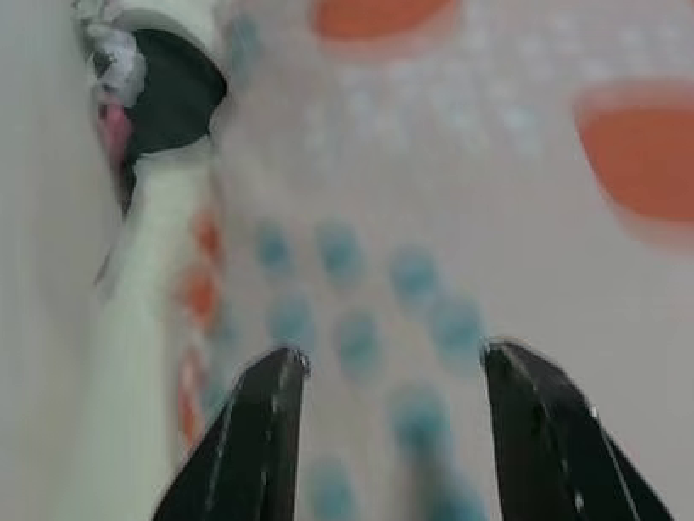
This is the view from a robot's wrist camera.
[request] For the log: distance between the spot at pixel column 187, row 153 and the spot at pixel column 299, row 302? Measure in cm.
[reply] 15 cm
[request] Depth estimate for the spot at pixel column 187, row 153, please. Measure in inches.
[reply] 13 in
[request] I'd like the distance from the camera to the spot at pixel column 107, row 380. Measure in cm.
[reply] 25 cm
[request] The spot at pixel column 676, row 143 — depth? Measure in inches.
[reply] 7 in
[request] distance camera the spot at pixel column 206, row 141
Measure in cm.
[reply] 32 cm
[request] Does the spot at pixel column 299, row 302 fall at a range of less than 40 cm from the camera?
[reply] yes
